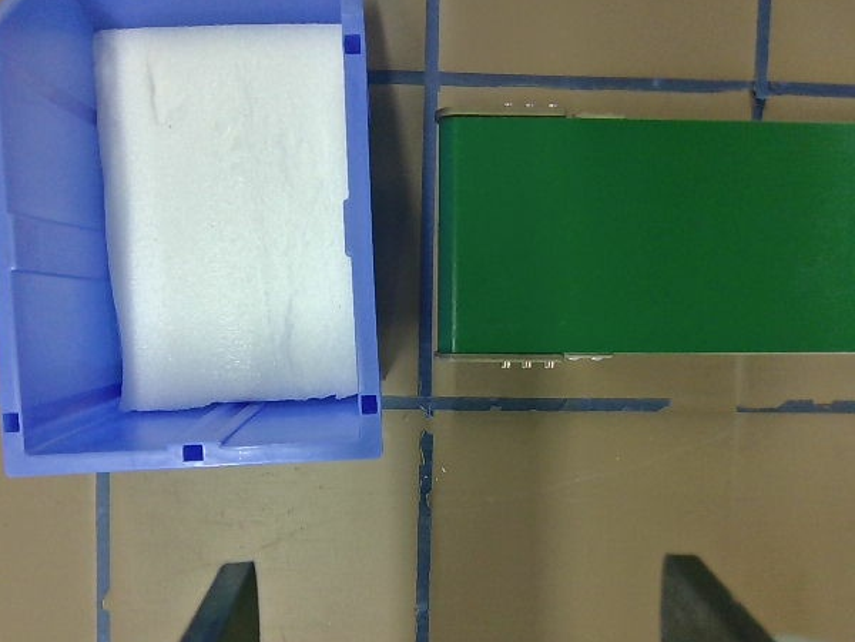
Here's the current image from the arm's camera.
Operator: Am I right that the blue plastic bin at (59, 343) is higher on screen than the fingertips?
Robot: Yes.
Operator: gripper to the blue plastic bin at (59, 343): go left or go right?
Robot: Left.
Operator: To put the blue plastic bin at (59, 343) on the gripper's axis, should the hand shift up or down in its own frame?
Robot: Up.
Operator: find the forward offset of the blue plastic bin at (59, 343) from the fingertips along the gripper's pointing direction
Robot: 0.234 m.
